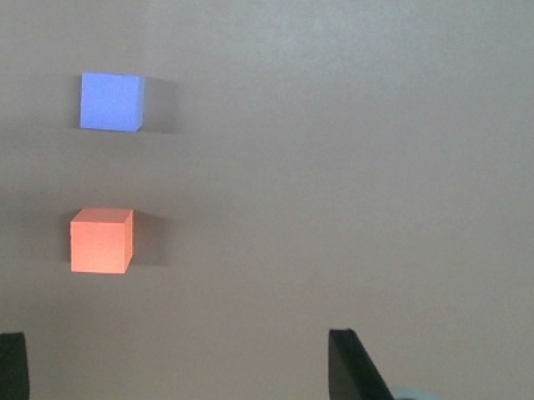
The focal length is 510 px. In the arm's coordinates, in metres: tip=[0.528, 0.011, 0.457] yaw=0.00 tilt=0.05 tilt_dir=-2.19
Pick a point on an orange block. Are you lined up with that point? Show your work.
Orange block: at (101, 231)
Where the gripper would land: (211, 142)
Error right in the picture ≈ -0.125 m
Error up in the picture ≈ -0.093 m
Picture right, in the arm's axes = (cos(yaw), sin(yaw)) = (cos(0.00), sin(0.00)) = (1.000, 0.000)
Picture up, in the arm's axes = (-sin(yaw), cos(yaw)) = (0.000, 1.000)
Move = error right × picture right + error up × picture up = -0.125 × (1.000, 0.000) + (-0.093) × (0.000, 1.000) = (-0.125, -0.093) m
Target = tip + move = (0.528, 0.011) + (-0.125, -0.093) = (0.403, -0.082) m
Length of the move = √((-0.125)² + (-0.093)²) = 0.156 m
Lined up (within 0.02 m)? 0.156 ≥ 0.02, so no
